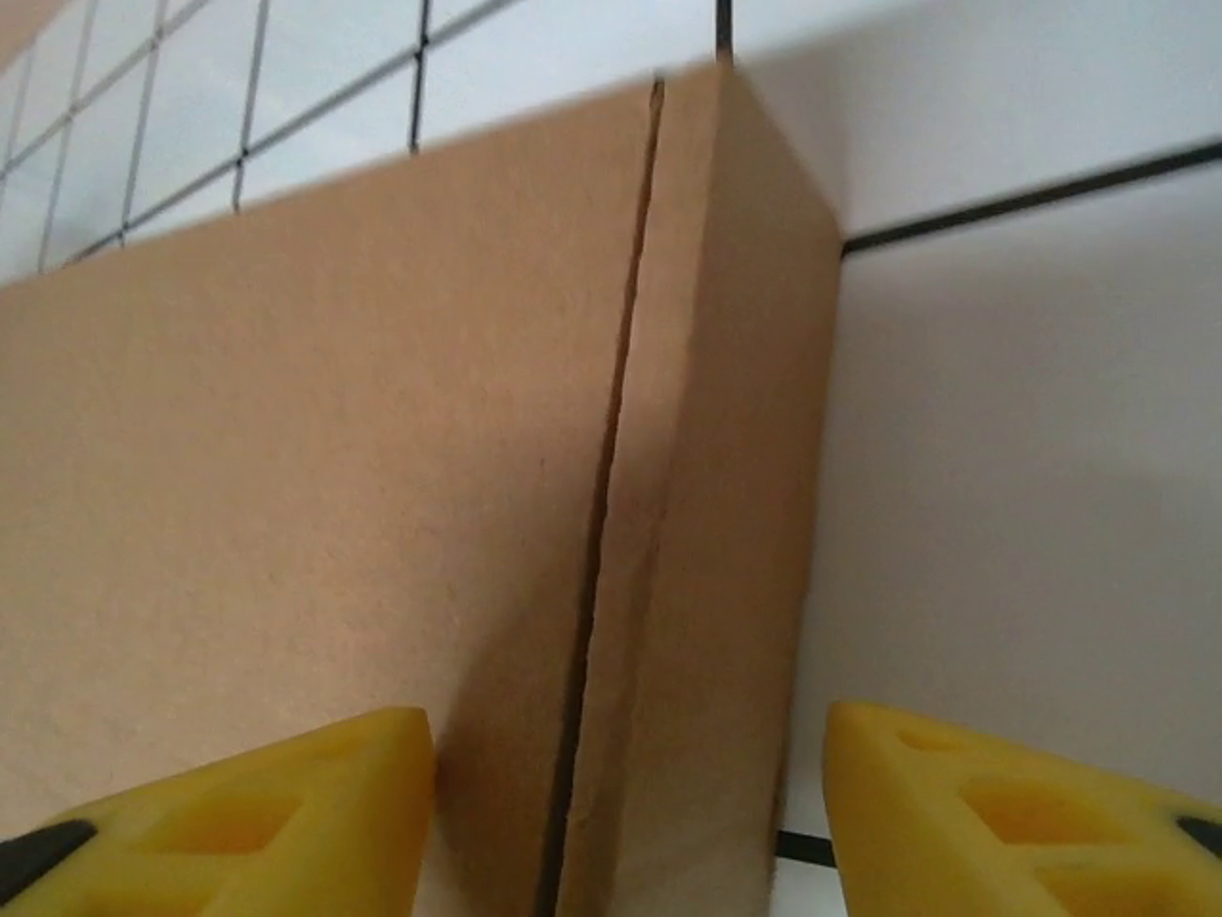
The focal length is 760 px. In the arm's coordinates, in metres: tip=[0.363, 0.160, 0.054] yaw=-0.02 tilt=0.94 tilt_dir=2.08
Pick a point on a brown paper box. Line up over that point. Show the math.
Brown paper box: at (443, 430)
Going straight down, the gripper lands at: (627, 744)
Error right in the image ≈ -0.021 m
Error up in the image ≈ 0.042 m
Image right, in the arm's axes = (cos(yaw), sin(yaw)) = (cos(-0.02), sin(-0.02)) = (1.000, -0.020)
Image up, in the arm's axes = (-sin(yaw), cos(yaw)) = (0.020, 1.000)
Move = error right * image right + error up * image up = -0.021 * (1.000, -0.020) + 0.042 * (0.020, 1.000) = (-0.020, 0.042) m
Goal = tip + move = (0.363, 0.160) + (-0.020, 0.042) = (0.343, 0.202) m
Distance to move = sqrt((-0.020)^2 + 0.042^2) = 0.047 m
Lined up before the move (within 0.02 m)? 0.047 >= 0.02, so no
